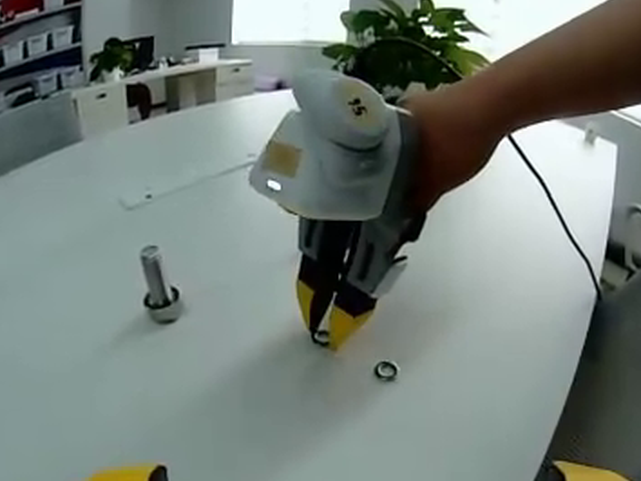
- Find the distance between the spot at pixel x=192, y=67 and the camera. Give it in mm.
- Around 2724 mm.
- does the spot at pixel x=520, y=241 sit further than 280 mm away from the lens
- Yes.
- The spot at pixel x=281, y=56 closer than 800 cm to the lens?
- Yes.
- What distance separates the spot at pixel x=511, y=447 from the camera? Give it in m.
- Around 0.211 m.
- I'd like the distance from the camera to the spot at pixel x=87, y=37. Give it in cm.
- Around 341.1 cm.
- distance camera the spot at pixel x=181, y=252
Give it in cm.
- Around 41.3 cm.
